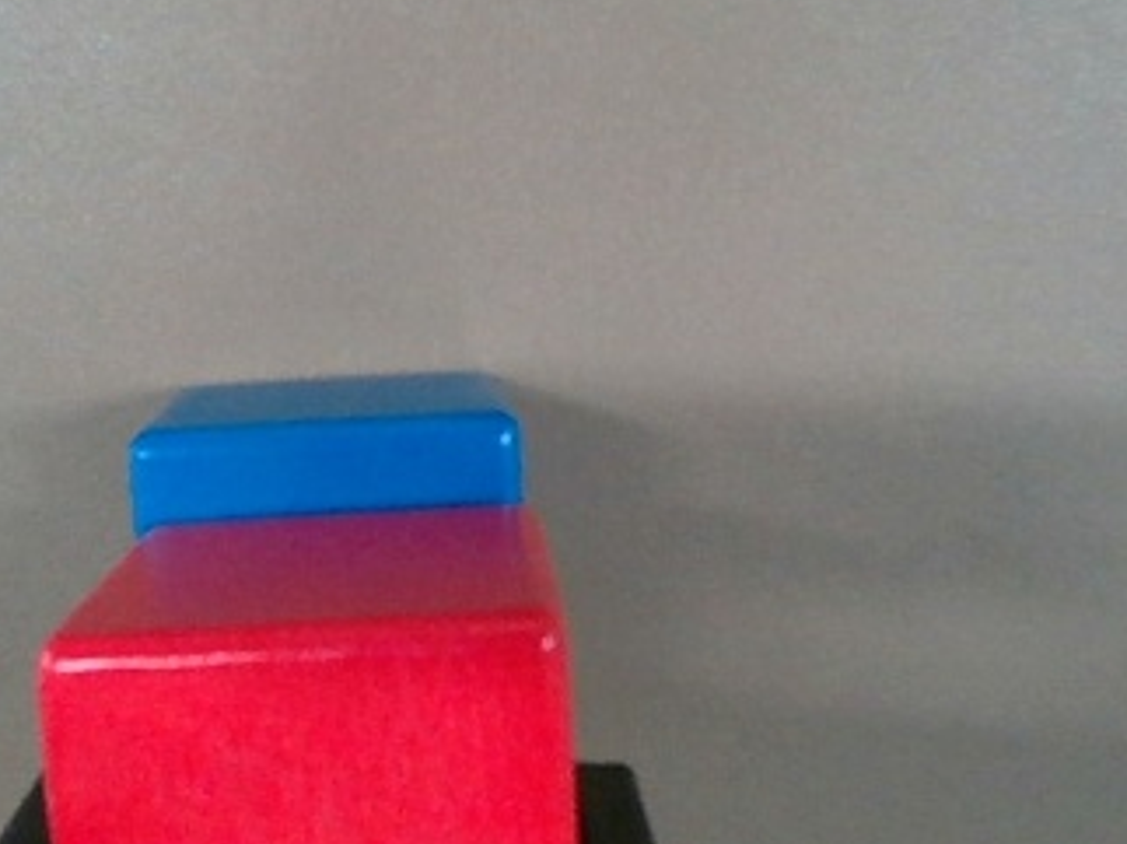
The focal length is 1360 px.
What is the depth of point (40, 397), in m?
0.218
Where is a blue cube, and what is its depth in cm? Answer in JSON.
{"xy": [327, 457], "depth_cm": 17.5}
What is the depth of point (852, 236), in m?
0.220
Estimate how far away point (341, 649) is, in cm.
12.5
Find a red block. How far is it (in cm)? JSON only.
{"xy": [306, 842], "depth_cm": 12.6}
